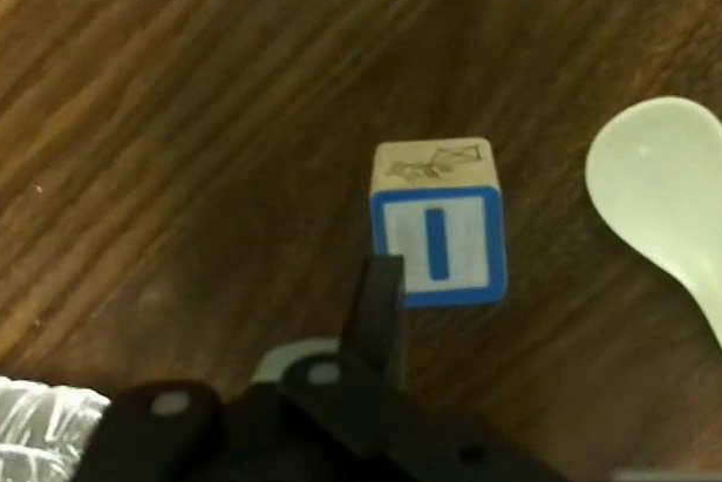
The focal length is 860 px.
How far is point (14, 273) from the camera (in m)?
0.221
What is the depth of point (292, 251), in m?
0.225
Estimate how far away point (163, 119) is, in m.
0.210
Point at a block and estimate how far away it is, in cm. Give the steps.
Pixel: (460, 209)
Edge pixels: (372, 227), (502, 218)
Size in the image = sqrt((502 - 372)^2 + (227 - 218)^2) = 130 px
Physical size: about 2.8 cm
Distance from the camera = focal length * physical size / size in the image = 860 * 2.8 / 130 = 18.5 cm
